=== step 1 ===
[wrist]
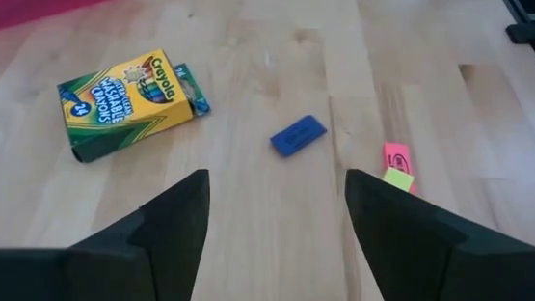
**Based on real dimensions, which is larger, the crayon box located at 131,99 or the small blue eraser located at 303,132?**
The crayon box

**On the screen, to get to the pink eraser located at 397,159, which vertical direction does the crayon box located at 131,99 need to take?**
Down

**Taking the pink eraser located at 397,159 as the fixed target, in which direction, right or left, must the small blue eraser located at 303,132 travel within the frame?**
Right

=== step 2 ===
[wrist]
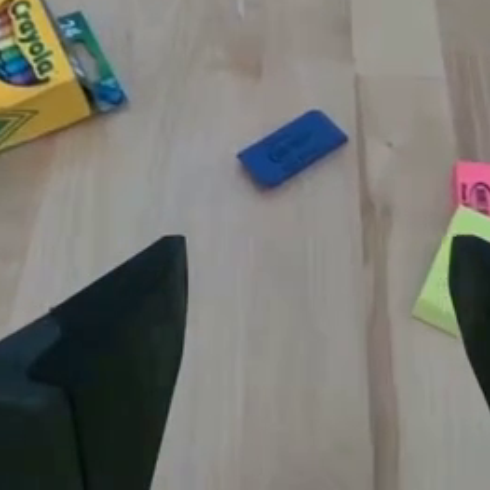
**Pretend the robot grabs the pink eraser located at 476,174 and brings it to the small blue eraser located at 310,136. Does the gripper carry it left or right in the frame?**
Left

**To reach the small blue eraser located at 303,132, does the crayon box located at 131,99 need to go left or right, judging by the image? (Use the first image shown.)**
Right

